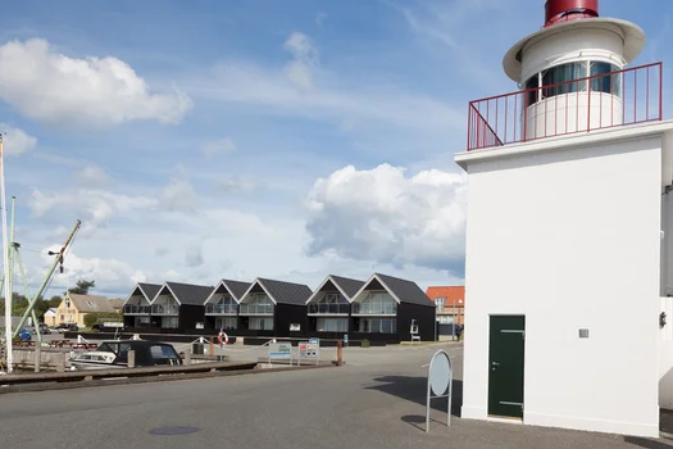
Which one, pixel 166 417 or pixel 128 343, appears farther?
pixel 128 343

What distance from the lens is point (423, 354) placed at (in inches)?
1723

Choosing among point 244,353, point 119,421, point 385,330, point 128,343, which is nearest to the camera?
point 119,421

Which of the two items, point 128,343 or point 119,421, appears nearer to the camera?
point 119,421

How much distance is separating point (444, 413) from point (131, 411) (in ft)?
21.7

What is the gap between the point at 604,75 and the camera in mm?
13005

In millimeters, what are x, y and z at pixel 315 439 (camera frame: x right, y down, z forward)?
(-338, 3525, 10571)

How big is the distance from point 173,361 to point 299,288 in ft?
175

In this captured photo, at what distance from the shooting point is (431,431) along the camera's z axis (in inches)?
458

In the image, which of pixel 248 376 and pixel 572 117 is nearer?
pixel 572 117

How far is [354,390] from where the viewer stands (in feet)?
61.8

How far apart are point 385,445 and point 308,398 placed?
265 inches

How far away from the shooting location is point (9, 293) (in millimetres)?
33888

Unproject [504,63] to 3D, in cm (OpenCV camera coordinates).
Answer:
(408, -391, 1587)

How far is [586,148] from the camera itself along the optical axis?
1272cm

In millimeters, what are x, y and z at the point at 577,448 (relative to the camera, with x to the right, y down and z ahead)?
(3861, 3589, 10399)

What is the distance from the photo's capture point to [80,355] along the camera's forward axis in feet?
91.7

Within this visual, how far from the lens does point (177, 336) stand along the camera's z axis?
207ft

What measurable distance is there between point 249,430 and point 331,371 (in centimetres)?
1642

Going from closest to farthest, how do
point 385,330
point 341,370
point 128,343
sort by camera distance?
point 128,343 → point 341,370 → point 385,330

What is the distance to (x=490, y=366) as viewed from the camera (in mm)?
13146

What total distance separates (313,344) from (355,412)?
57.2 feet

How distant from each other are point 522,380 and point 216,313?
66854 mm
